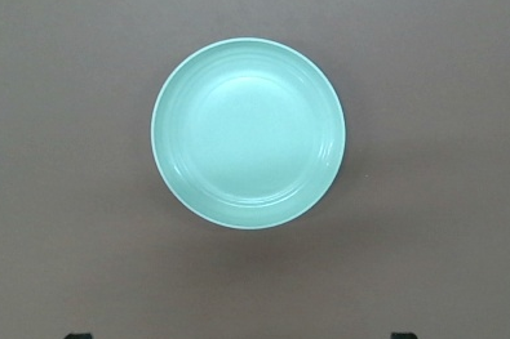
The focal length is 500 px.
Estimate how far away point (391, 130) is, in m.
0.533
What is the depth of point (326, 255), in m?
0.559
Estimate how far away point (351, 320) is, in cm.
57.3
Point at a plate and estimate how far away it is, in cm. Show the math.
Position in the image: (247, 124)
Opposite edges: (151, 133), (344, 133)
Apparent span = 344 - 151 = 193 px
Real span ≈ 19.6 cm
Distance from the camera = focal length * real span / apparent span = 500 * 19.6 / 193 = 50.8 cm
